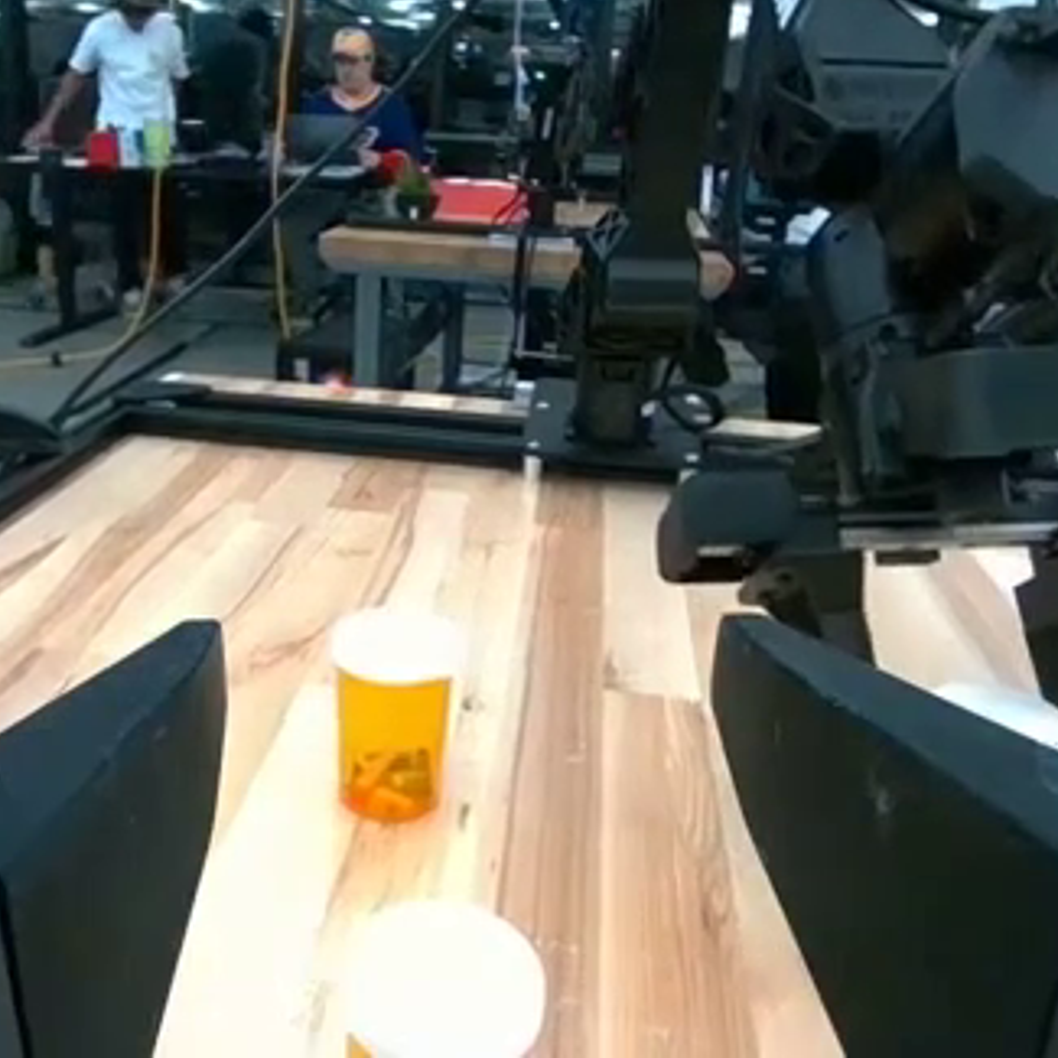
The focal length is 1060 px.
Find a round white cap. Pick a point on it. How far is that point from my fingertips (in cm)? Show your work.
Where the fingertips would meet: pixel (483, 668), depth ≈ 11.0 cm
Round white cap: pixel (389, 646), depth ≈ 37.7 cm
Forward = object depth - fingertip depth = 37.7 - 11.0 = 26.7 cm
Right of the fingertips ≈ -0.9 cm
Down from the fingertips ≈ 3.9 cm
Total distance = √(forward² + right² + down²) = √(26.7² + (-0.9)² + 3.9²) = 27.0 cm
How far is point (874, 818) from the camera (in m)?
0.077
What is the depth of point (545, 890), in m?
0.357
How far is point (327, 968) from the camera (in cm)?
32.1
